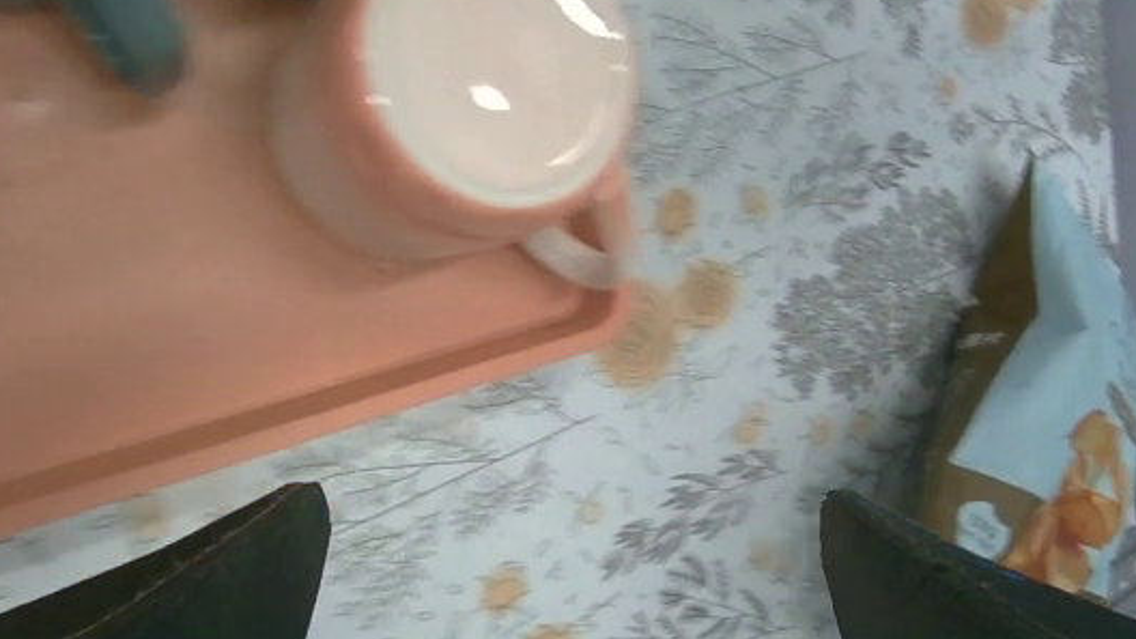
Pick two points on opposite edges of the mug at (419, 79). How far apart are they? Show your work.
Actual size ≈ 9.7 cm
Edges: (282, 61), (634, 107)
Size in pixels = sqrt((634 - 282)^2 + (107 - 61)^2) = 355 px
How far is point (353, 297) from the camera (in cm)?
28.3
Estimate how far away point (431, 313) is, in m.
0.297
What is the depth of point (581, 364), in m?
0.348
